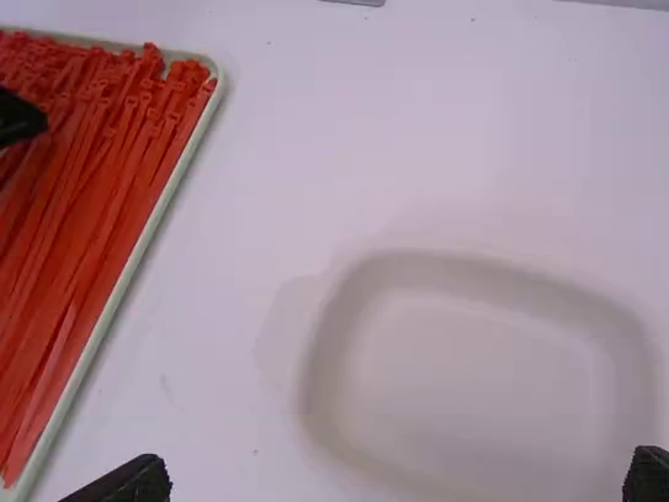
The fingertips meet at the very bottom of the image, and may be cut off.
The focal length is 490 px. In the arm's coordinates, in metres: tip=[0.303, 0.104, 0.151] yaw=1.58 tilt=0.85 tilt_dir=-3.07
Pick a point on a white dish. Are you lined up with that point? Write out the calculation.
White dish: pixel (481, 369)
Where the gripper would land if lowered vertically: (423, 494)
Gap right in the image ~ 0.036 m
Gap up in the image ~ 0.070 m
Image right, in the arm's axes = (cos(yaw), sin(yaw)) = (cos(1.58), sin(1.58)) = (-0.009, 1.000)
Image up, in the arm's axes = (-sin(yaw), cos(yaw)) = (-1.000, -0.009)
Move = gap right * image right + gap up * image up = 0.036 * (-0.009, 1.000) + 0.070 * (-1.000, -0.009) = (-0.070, 0.035) m
Target = tip + move = (0.303, 0.104) + (-0.070, 0.035) = (0.233, 0.139) m
Length of the move = sqrt((-0.070)**2 + 0.035**2) = 0.078 m
Lined up (within 0.02 m)? 0.078 >= 0.02, so no
